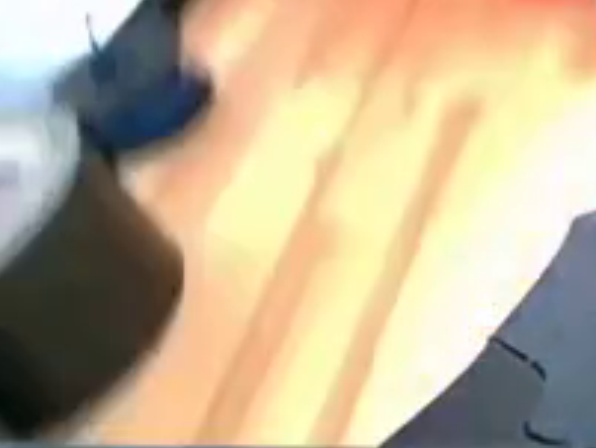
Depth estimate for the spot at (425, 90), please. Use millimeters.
It's roughly 423 mm from the lens.
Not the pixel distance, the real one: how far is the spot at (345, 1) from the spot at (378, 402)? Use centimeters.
I'd say 25 cm.
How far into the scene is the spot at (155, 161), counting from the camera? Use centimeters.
It's roughly 47 cm from the lens.
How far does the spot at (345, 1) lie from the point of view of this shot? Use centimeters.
Maybe 50 cm.
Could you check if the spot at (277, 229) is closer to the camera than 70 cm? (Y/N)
Y
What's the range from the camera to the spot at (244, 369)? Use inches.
14 in from the camera.
